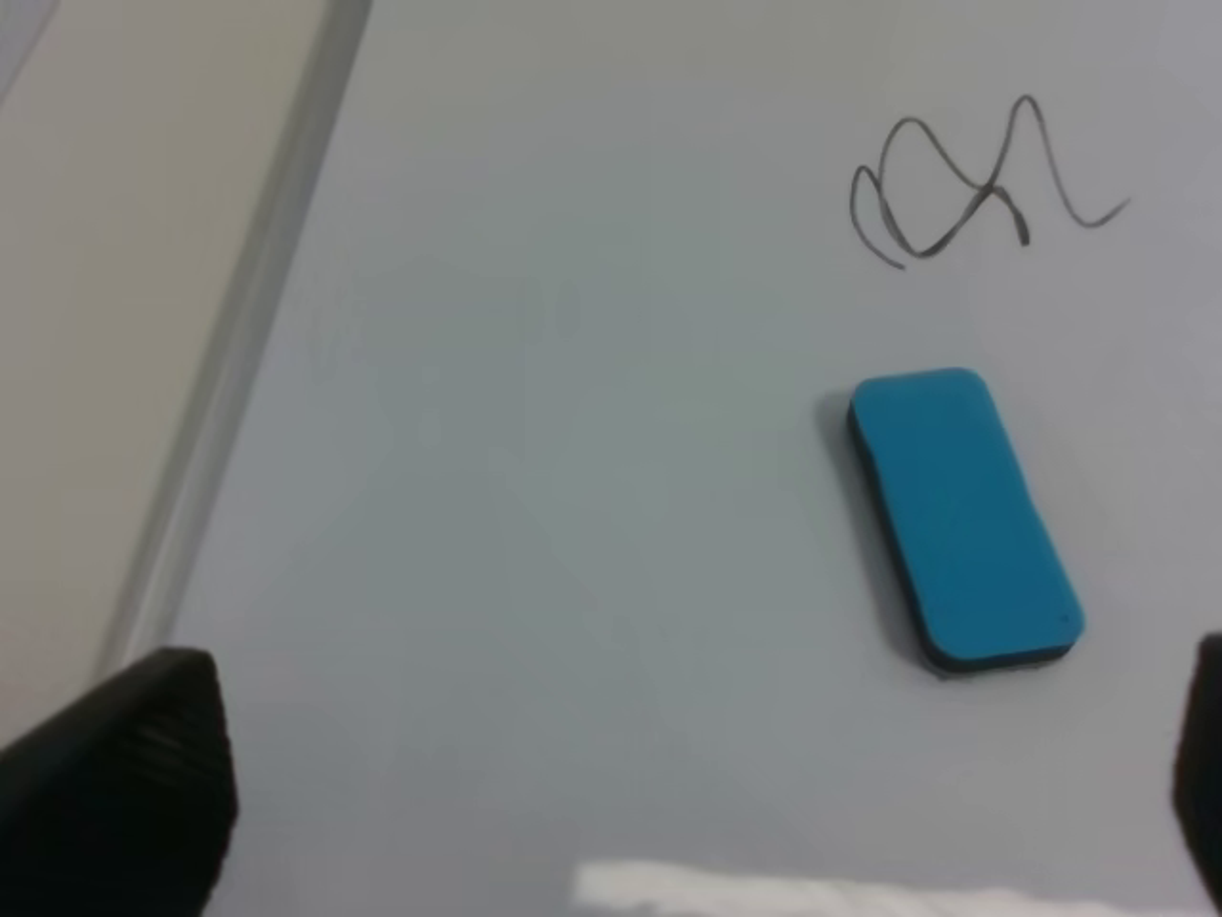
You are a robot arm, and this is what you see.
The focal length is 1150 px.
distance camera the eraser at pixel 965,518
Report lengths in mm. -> 342 millimetres
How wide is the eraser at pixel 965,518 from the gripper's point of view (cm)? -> 4.5 centimetres
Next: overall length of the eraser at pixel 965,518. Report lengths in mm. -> 95 millimetres
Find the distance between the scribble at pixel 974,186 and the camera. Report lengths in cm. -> 42.4 centimetres
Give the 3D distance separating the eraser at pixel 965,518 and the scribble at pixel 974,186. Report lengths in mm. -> 145 millimetres
